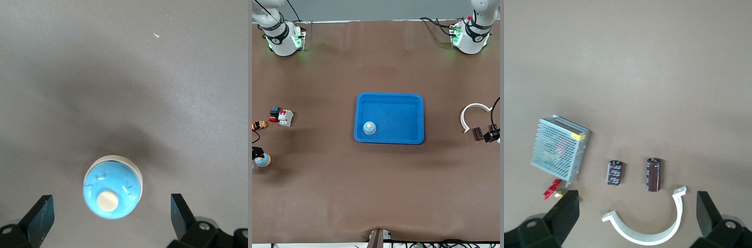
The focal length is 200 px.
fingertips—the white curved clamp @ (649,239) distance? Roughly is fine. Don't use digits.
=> thirty-two centimetres
